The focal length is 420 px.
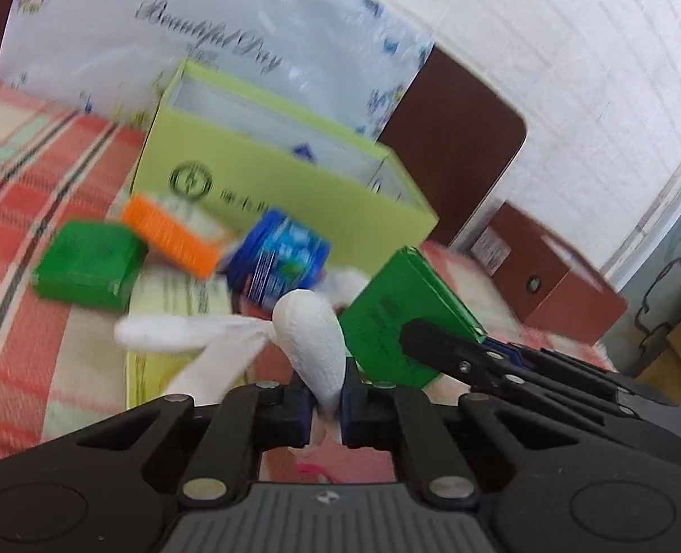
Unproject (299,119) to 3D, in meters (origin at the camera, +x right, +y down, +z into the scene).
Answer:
(-0.047, -0.179, 0.457)

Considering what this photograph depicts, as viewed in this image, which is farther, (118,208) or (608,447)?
(118,208)

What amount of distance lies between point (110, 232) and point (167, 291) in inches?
2.09

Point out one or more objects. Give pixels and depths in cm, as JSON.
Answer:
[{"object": "white sock", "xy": [310, 334], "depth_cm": 10.4}]

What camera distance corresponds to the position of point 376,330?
0.219m

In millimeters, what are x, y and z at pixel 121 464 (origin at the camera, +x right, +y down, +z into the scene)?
(-38, 33, 61)

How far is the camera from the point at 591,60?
517 mm

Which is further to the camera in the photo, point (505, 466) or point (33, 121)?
point (33, 121)

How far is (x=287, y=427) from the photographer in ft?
0.308

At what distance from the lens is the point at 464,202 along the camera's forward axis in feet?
1.991

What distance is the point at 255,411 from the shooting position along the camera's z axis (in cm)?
8.9

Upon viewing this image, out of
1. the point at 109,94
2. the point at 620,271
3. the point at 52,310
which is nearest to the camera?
the point at 52,310

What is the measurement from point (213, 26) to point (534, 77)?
1.468 feet

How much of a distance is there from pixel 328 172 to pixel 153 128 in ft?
0.479

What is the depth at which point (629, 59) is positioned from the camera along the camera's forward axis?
0.523 meters

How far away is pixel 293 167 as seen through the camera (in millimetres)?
331

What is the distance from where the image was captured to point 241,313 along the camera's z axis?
29.6 centimetres

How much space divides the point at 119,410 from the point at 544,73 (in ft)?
2.133
